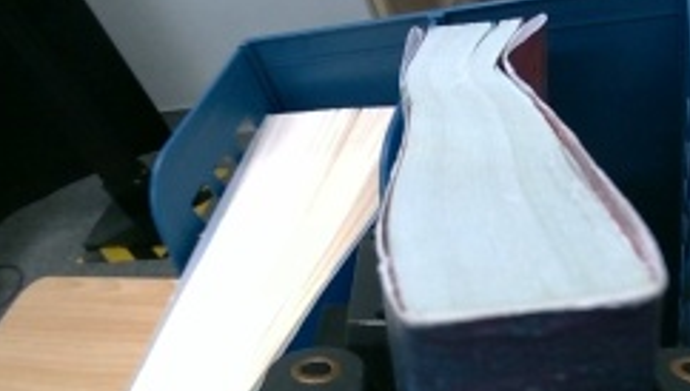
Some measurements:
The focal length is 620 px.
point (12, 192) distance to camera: 1.73 m
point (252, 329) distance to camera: 0.19 m
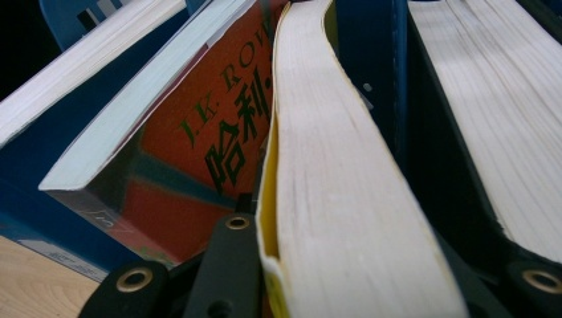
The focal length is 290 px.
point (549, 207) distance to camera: 0.06 m
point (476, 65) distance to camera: 0.10 m
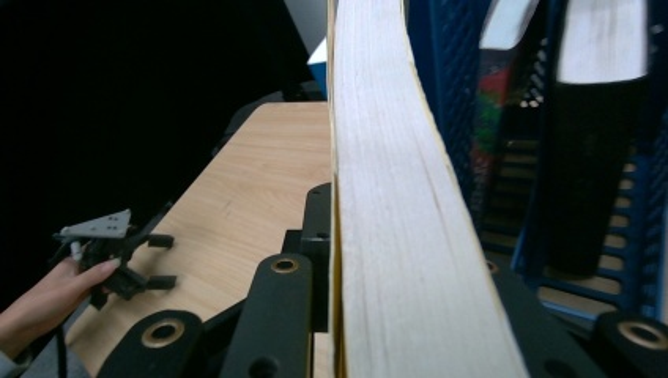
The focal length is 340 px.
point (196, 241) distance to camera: 0.59 m
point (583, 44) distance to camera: 0.21 m
